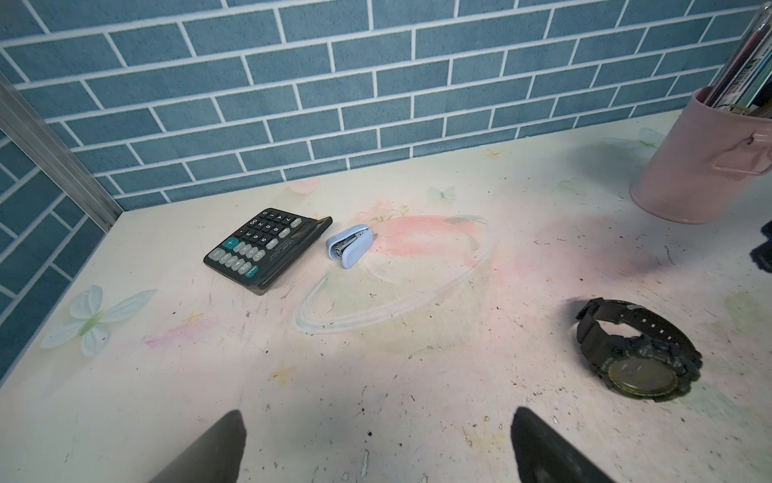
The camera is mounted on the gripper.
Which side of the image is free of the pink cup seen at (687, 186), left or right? left
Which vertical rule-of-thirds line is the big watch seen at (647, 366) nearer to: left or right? right
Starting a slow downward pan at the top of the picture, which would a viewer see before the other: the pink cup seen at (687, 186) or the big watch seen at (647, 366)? the pink cup
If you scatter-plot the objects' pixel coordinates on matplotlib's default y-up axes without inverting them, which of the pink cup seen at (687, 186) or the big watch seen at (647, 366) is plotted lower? the pink cup
